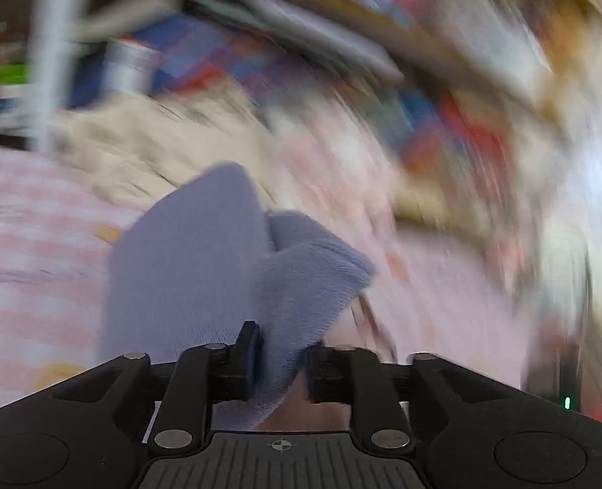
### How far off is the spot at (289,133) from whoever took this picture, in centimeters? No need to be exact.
about 50 cm

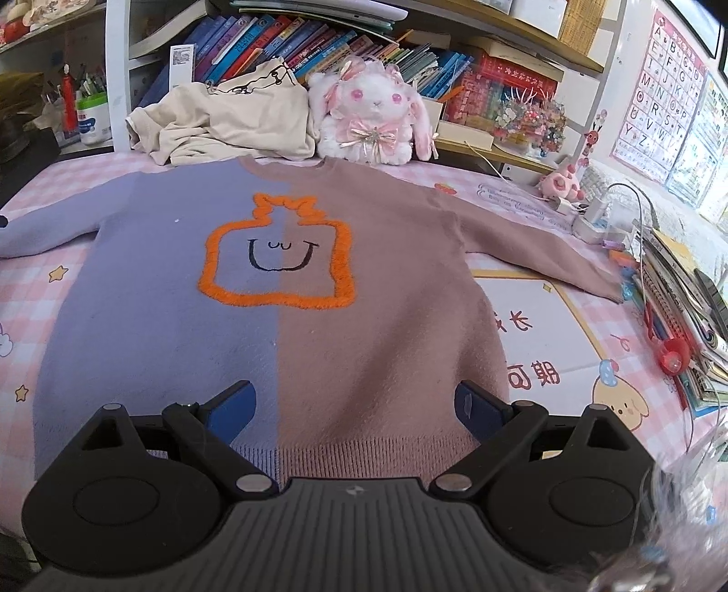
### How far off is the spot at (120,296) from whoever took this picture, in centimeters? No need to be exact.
about 24 cm

